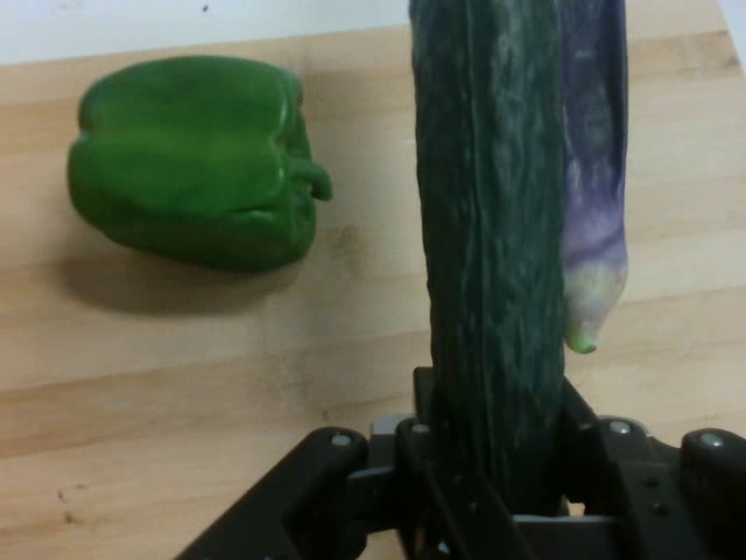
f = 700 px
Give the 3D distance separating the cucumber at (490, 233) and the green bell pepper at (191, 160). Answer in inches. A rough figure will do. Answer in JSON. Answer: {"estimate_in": 5}
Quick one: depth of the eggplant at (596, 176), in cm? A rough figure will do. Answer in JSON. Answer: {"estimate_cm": 25}
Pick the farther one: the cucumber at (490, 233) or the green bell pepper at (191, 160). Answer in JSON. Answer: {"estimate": "green bell pepper"}
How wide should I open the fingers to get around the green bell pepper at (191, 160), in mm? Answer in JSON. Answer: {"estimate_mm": 86}
